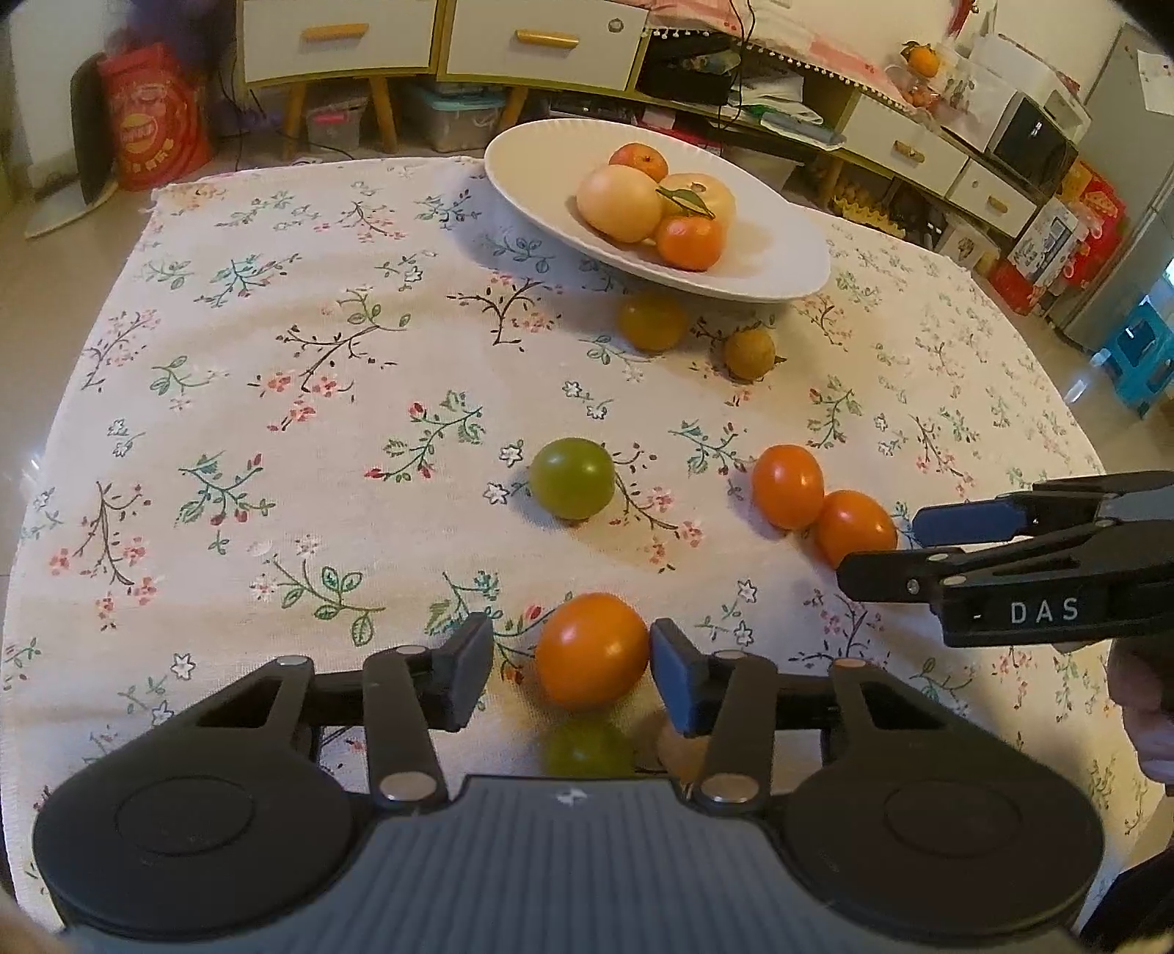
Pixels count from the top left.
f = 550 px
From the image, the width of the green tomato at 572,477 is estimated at 1 inch.
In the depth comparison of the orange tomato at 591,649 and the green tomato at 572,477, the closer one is the orange tomato.
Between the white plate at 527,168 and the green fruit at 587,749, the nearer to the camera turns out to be the green fruit.
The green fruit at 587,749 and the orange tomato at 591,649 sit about 1 inch from each other.
